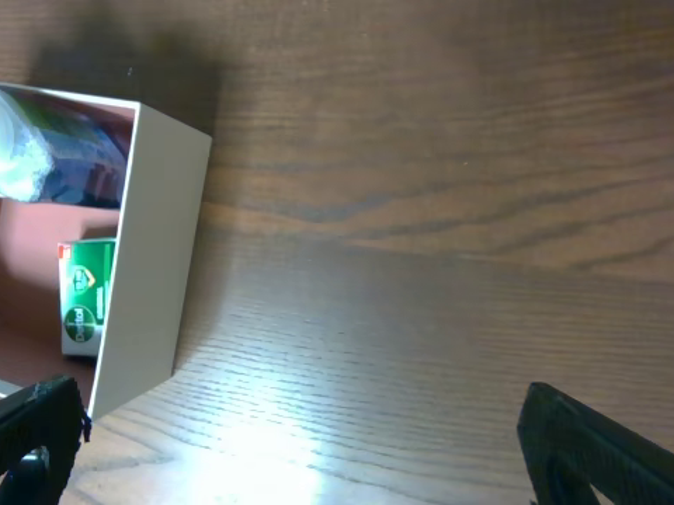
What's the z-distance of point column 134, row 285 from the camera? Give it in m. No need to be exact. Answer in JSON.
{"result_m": 0.27}
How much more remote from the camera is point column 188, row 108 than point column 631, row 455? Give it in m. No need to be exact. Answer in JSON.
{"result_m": 0.26}
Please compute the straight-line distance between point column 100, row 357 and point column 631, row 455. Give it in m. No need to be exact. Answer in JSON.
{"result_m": 0.26}
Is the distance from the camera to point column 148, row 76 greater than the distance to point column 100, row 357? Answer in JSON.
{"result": true}
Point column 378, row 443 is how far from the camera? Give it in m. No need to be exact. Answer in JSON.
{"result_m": 0.32}
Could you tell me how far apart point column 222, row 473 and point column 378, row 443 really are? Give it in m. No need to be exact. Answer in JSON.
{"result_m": 0.12}
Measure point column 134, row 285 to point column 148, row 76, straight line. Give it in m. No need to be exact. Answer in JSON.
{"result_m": 0.17}
